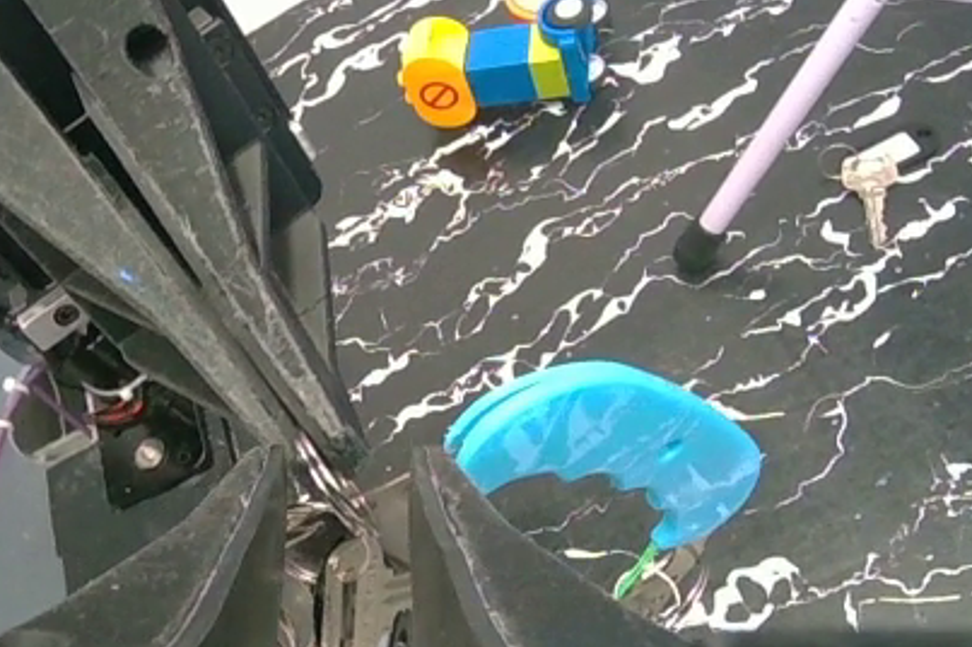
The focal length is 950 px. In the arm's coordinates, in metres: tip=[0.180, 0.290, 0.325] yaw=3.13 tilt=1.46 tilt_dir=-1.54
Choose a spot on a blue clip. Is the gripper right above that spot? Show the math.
Blue clip: pixel (582, 418)
Going straight down, the gripper lands at: (377, 499)
Error right in the image: about 0.034 m
Error up in the image: about 0.015 m
Image right, in the arm's axes = (cos(yaw), sin(yaw)) = (cos(3.13), sin(3.13)) = (-1.000, 0.012)
Image up, in the arm's axes = (-sin(yaw), cos(yaw)) = (-0.012, -1.000)
Move = error right * image right + error up * image up = 0.034 * (-1.000, 0.012) + 0.015 * (-0.012, -1.000) = (-0.034, -0.015) m
Goal = tip + move = (0.180, 0.290) + (-0.034, -0.015) = (0.146, 0.275) m
Distance to move = sqrt((-0.034)^2 + (-0.015)^2) = 0.037 m
Lined up (within 0.02 m)? 0.037 >= 0.02, so no
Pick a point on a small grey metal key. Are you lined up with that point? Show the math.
Small grey metal key: pixel (871, 175)
Going straight down, the gripper lands at: (377, 499)
Error right in the image: about 0.156 m
Error up in the image: about 0.263 m
Image right, in the arm's axes = (cos(yaw), sin(yaw)) = (cos(3.13), sin(3.13)) = (-1.000, 0.012)
Image up, in the arm's axes = (-sin(yaw), cos(yaw)) = (-0.012, -1.000)
Move = error right * image right + error up * image up = 0.156 * (-1.000, 0.012) + 0.263 * (-0.012, -1.000) = (-0.159, -0.261) m
Goal = tip + move = (0.180, 0.290) + (-0.159, -0.261) = (0.021, 0.029) m
Distance to move = sqrt((-0.159)^2 + (-0.261)^2) = 0.306 m
Lined up (within 0.02 m)? 0.306 >= 0.02, so no
